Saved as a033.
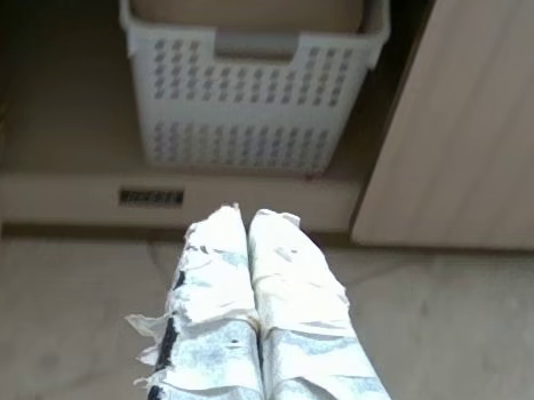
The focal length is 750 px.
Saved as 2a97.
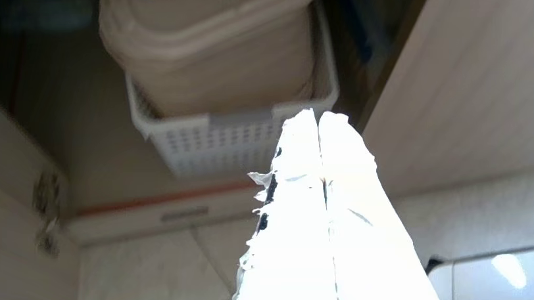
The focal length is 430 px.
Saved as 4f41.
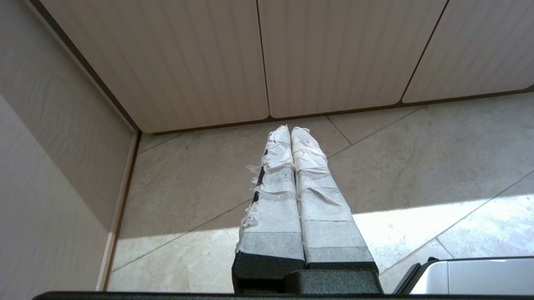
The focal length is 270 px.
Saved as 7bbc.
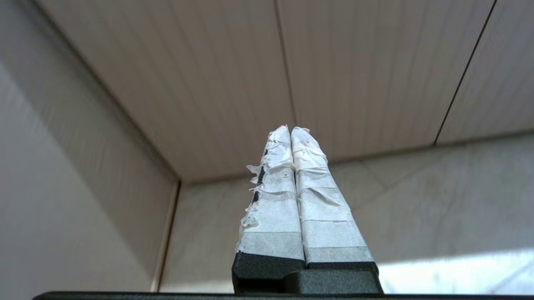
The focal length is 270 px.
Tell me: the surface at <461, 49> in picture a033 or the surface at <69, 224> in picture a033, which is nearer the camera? surface at <461, 49> in picture a033
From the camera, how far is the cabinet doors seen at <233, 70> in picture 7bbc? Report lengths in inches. 23.7
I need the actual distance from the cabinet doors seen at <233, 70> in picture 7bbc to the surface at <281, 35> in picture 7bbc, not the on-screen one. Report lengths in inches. 5.2
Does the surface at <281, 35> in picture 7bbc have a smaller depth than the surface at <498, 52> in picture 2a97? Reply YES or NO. NO
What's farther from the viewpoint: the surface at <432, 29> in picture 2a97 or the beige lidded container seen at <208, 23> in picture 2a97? beige lidded container seen at <208, 23> in picture 2a97
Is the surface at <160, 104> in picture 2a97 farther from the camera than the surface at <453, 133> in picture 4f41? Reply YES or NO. NO
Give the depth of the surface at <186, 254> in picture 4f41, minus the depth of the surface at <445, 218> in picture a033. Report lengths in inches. -5.8
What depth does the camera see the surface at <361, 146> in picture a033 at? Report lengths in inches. 35.4
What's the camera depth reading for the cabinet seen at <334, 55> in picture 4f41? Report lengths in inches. 27.3
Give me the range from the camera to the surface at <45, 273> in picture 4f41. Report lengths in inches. 20.6
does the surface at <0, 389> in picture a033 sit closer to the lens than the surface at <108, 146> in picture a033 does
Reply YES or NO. YES
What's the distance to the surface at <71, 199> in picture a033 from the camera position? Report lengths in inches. 32.4
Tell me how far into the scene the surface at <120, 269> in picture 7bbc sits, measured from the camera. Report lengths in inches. 25.7
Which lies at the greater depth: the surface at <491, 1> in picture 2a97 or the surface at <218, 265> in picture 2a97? surface at <218, 265> in picture 2a97
